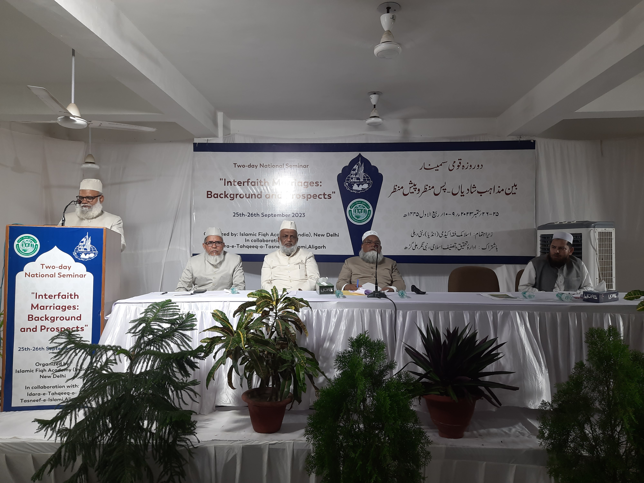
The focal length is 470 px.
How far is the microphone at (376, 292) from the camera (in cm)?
355.8
